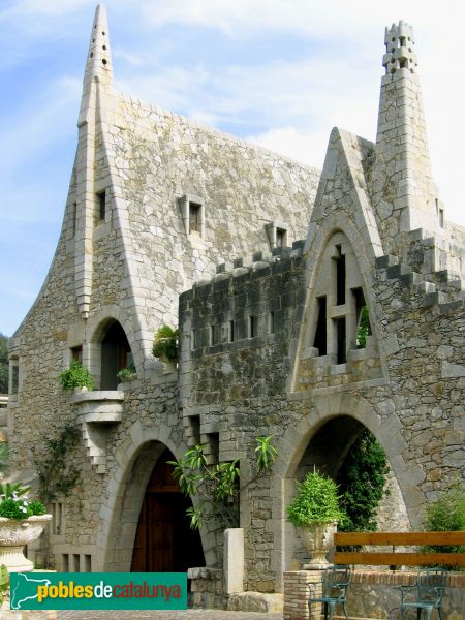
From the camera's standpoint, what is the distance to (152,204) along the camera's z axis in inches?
904

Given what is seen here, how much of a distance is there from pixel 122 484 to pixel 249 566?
469cm

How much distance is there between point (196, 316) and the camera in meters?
19.3

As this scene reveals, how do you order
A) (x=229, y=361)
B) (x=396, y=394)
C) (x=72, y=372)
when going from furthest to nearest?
(x=72, y=372), (x=229, y=361), (x=396, y=394)

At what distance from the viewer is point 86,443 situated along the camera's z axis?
21.7m

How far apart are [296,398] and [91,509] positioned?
22.7ft

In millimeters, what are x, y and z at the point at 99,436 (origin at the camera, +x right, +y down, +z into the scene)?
(-2729, 2601, 21797)

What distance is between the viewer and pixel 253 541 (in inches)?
689

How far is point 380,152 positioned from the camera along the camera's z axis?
1706 centimetres

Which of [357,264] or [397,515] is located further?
[397,515]

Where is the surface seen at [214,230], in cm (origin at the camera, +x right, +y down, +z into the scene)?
(-41, -181, 2425)

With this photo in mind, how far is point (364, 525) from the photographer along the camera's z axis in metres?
18.9

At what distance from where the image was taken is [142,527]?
2209 centimetres

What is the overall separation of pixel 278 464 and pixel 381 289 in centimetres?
344

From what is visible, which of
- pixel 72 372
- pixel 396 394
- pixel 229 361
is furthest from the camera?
pixel 72 372

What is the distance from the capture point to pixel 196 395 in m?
19.1

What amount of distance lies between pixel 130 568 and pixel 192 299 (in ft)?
19.9

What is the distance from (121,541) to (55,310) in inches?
221

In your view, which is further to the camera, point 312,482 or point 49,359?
point 49,359

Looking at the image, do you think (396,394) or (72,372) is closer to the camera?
(396,394)

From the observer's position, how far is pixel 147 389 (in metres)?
20.9

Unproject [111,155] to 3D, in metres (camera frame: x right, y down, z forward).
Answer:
(-2.61, -3.32, 22.80)

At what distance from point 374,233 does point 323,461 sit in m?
4.03
